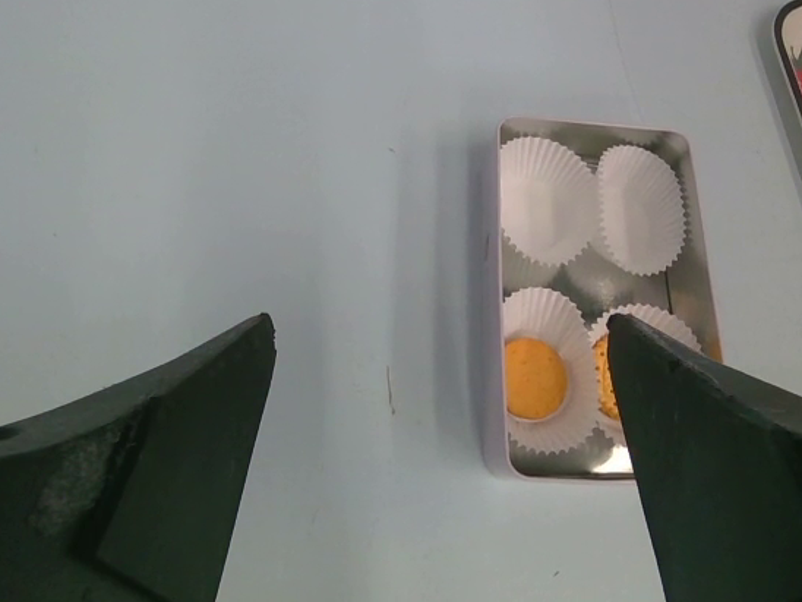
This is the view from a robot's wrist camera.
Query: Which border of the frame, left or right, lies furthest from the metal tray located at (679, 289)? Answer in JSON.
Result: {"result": "left"}
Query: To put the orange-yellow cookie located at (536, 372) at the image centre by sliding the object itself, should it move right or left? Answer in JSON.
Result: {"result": "left"}
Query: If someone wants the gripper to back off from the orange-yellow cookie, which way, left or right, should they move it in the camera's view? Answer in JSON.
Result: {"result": "left"}
